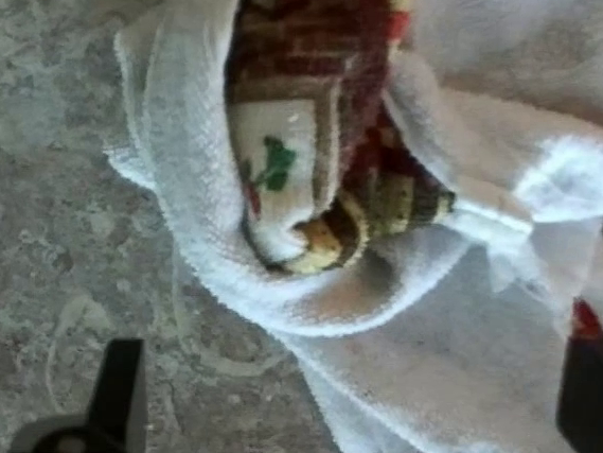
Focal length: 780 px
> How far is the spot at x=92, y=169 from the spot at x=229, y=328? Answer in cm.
8.8 centimetres
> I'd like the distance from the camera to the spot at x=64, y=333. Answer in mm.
334 millimetres
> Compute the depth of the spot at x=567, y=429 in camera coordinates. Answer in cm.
16.3 centimetres
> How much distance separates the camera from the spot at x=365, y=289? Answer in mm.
245 millimetres
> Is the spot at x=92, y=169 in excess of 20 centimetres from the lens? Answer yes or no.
yes
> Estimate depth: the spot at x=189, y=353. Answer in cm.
33.4 centimetres
